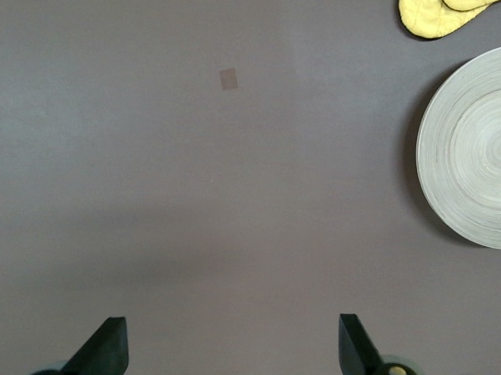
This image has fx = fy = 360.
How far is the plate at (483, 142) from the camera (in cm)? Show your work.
True size: about 28.2 cm
Opposite edges: (483, 54), (483, 245)
Size in pixels = 245 - 54 = 191 px
Distance from the camera = focal length * true size / size in pixels = 360 * 28.2 / 191 = 53.2 cm
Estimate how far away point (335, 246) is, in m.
0.574
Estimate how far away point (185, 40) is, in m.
0.531
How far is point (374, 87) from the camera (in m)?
0.540
